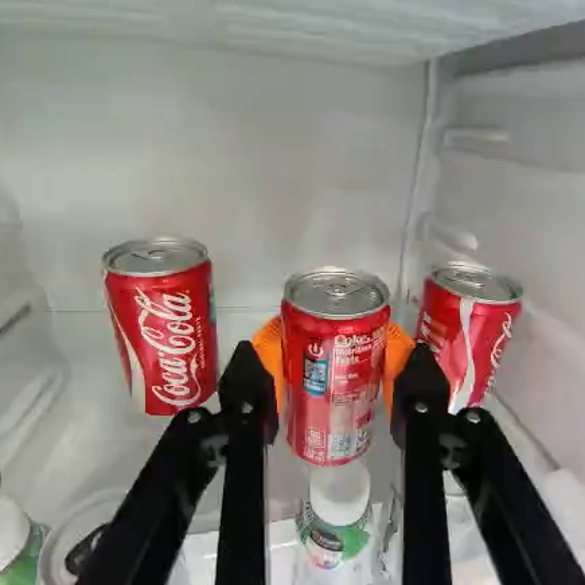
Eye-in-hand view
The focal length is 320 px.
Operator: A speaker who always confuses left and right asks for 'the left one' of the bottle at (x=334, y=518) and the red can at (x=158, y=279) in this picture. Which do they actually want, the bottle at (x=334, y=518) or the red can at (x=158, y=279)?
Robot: the bottle
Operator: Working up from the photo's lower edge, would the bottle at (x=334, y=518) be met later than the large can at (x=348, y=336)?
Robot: no
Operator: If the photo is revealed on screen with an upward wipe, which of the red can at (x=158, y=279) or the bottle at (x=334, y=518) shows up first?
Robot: the bottle
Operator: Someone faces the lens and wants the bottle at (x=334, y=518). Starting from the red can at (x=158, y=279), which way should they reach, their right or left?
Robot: left
